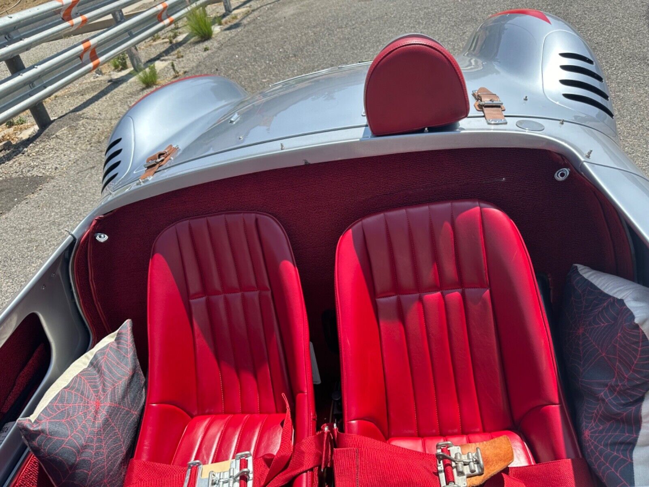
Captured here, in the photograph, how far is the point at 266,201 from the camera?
1.75 meters

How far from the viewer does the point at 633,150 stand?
2.86 metres

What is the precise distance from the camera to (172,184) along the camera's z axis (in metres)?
1.62

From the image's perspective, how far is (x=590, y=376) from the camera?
4.50 ft

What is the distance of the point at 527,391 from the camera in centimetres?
149

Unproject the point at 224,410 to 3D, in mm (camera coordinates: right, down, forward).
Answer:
(-381, 632, 1822)

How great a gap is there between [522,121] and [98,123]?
4.04 meters

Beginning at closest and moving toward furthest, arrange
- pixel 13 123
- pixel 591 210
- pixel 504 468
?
1. pixel 504 468
2. pixel 591 210
3. pixel 13 123

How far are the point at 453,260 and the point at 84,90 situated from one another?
4.97m

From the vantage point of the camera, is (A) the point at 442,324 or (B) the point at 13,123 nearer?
(A) the point at 442,324

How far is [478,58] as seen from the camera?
80.7 inches

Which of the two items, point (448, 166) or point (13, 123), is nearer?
point (448, 166)

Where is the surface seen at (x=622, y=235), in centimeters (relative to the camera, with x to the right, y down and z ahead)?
(94, -2, 151)

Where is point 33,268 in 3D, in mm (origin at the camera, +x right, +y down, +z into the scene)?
(-1802, 157, 2967)

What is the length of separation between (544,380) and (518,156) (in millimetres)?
723

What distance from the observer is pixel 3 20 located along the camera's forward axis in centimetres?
391

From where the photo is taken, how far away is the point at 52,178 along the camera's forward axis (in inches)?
147

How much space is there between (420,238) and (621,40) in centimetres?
362

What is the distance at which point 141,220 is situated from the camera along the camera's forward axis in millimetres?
1831

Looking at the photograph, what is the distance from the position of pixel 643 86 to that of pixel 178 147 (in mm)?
3316

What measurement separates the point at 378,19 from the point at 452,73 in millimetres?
4505

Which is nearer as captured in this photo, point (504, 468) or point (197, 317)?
point (504, 468)

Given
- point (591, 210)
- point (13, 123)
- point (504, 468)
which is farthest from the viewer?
point (13, 123)
